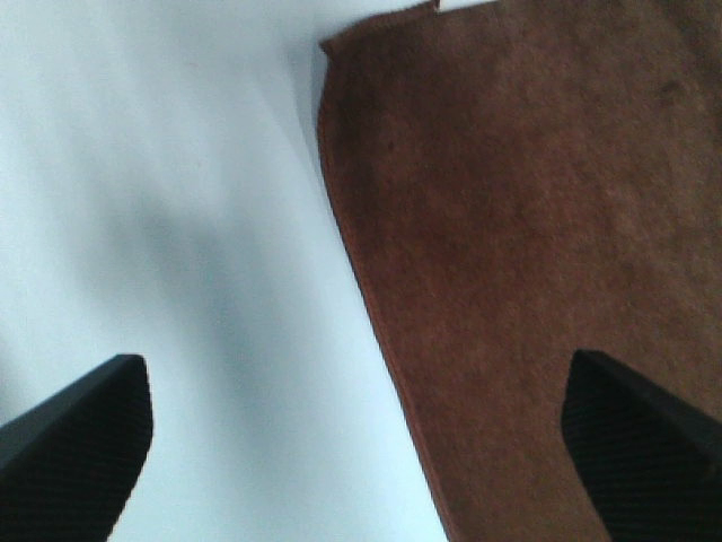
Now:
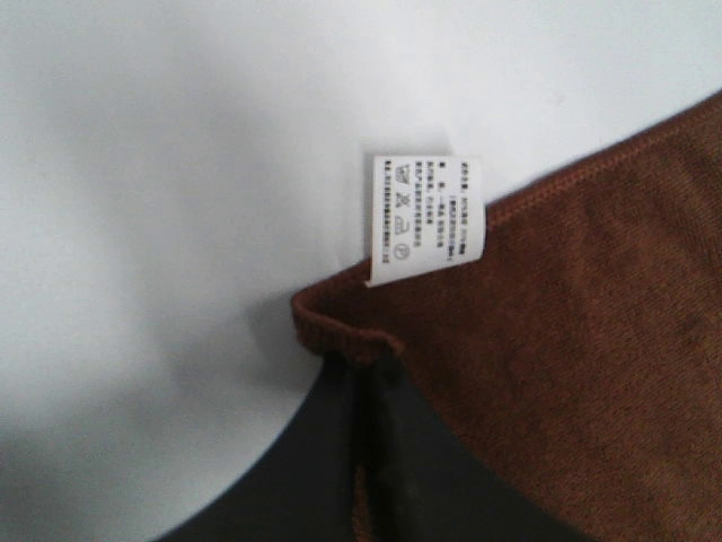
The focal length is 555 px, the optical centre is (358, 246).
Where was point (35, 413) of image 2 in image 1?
[214, 54]
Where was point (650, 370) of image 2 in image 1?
[631, 119]
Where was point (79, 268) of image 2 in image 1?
out of view
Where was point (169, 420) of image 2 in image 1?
[294, 79]
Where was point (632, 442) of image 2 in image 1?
[605, 166]
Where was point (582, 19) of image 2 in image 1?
out of view
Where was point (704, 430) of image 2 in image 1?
[662, 172]
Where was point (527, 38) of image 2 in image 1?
out of view
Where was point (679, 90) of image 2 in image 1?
out of view
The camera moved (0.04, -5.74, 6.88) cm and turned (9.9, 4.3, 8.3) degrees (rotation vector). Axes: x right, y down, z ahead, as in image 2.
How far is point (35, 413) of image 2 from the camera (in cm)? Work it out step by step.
Match in image 1: (214, 54)
Lens distortion: small
Without the rotation = (214, 54) rotated by (-9.9, -4.3, -8.3) degrees = (156, 178)
Shift in y = 178 − 413 = -235 px
Pixels from centre = 178 − 246 = -68 px
Depth = (focal length × move down − pixels from centre × move ahead) / shift = (555 × (-5.74) − (-68) × 6.88) / (-235) = (-3185.7 − (-467.84)) / (-235) = -2717.86 / (-235) = 11.6 cm
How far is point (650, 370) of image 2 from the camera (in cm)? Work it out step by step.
Match in image 1: (631, 119)
Lens distortion: small
Without the rotation = (631, 119) rotated by (-9.9, -4.3, -8.3) degrees = (561, 187)
Shift in y = 187 − 370 = -183 px
Pixels from centre = 187 − 246 = -59 px
Depth = (focal length × move down − pixels from centre × move ahead) / shift = (555 × (-5.74) − (-59) × 6.88) / (-183) = (-3185.7 − (-405.92)) / (-183) = -2779.78 / (-183) = 15.2 cm
